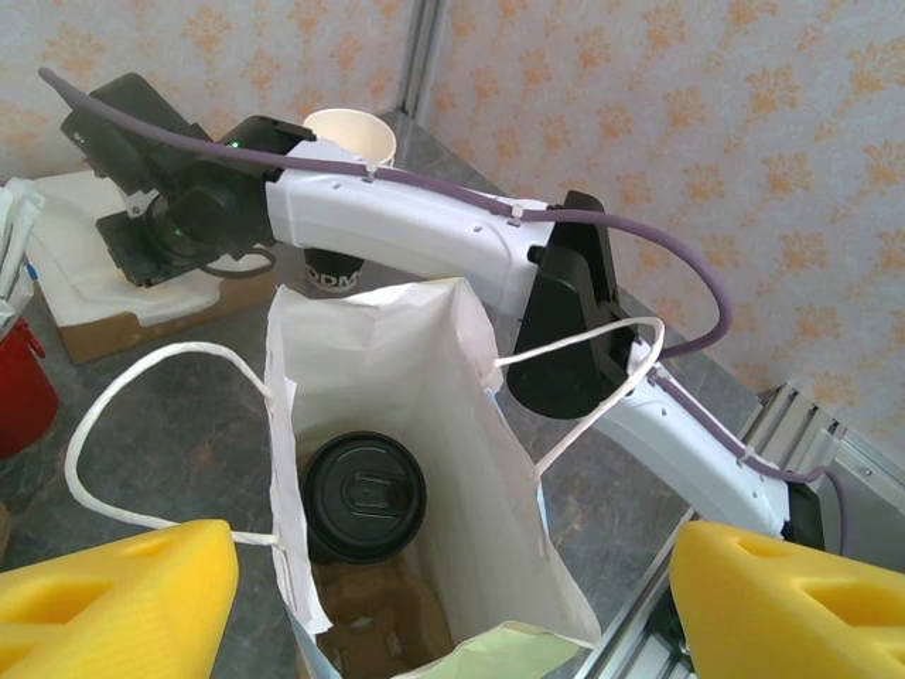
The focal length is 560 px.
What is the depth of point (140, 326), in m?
0.529
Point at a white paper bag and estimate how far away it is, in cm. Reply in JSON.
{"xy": [383, 355], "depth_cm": 36.5}
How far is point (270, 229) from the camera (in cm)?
36.8
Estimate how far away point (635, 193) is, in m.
0.768
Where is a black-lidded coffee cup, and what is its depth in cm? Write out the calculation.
Location: (365, 492)
Opposite edges: (364, 432), (364, 563)
Size in the image = 563 − 432 = 131 px
Physical size ≈ 8.8 cm
Depth = focal length × physical size ÷ size in the image = 560 × 8.8 ÷ 131 = 37.6 cm
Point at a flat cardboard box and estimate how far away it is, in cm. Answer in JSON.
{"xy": [85, 333], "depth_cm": 49.8}
